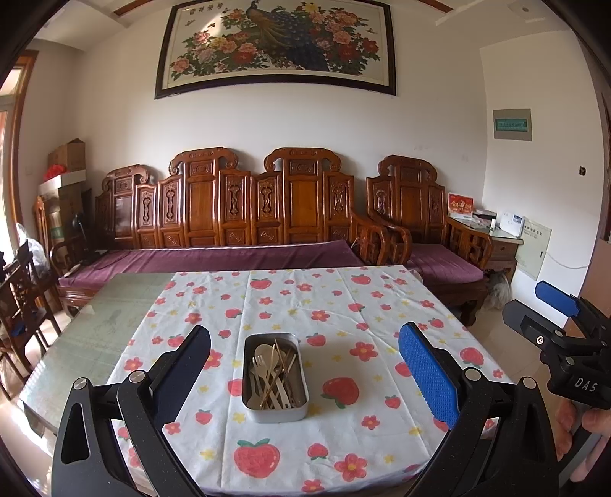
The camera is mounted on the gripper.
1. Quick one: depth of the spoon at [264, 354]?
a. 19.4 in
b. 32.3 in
a.
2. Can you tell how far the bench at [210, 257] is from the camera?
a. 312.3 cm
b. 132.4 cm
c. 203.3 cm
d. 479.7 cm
b.
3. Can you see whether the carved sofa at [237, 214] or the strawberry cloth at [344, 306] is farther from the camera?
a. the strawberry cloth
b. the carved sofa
b.
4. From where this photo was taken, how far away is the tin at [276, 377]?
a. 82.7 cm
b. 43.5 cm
b.
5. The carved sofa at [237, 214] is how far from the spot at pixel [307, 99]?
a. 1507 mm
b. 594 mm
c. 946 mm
c.
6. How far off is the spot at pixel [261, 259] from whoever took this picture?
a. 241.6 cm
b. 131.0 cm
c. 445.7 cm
b.
